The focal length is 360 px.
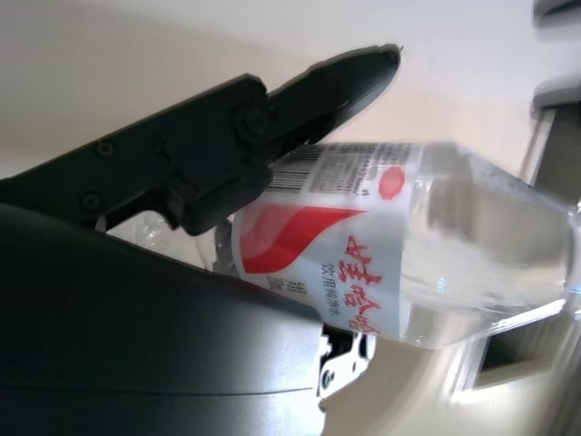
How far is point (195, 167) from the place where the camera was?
3.00 inches

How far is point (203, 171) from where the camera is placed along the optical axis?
7.7 cm
